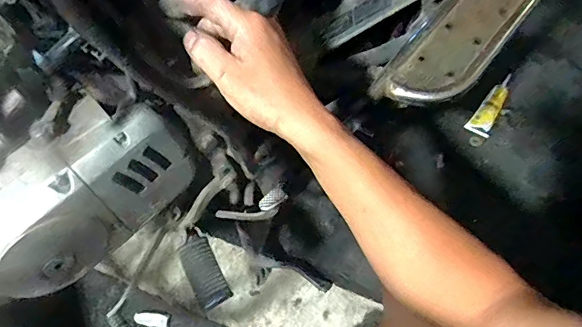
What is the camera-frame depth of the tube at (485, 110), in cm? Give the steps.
Opposite edges: (511, 73), (468, 130)
Actual span across the view ≈ 18.0 cm
Span in pixels = sqrt((511 - 468)^2 + (130 - 73)^2) = 71 px
Focal length ≈ 450 px
Distance = focal length * actual span / span in pixels = 450 * 18.0 / 71 = 114.1 cm
